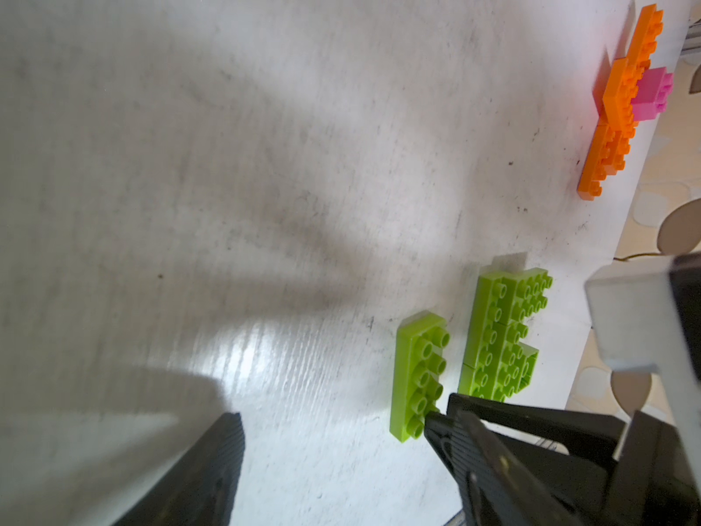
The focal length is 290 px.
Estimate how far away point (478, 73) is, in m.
0.15
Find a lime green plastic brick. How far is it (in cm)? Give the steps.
Location: (422, 336)
Edge pixels: (415, 438), (424, 316)
Span in the image = √((424 − 415)² + (438 − 316)²) = 122 px
Real span ≈ 6.5 cm
Distance = focal length × real span ÷ span in the image = 290 × 6.5 ÷ 122 = 15.5 cm
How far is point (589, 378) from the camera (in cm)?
60.7
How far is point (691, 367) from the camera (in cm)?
8.7
